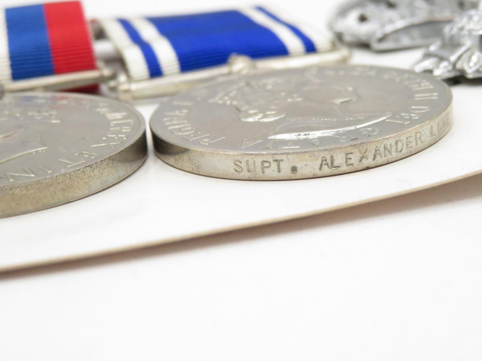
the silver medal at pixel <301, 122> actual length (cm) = 4
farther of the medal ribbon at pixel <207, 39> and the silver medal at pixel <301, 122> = medal ribbon
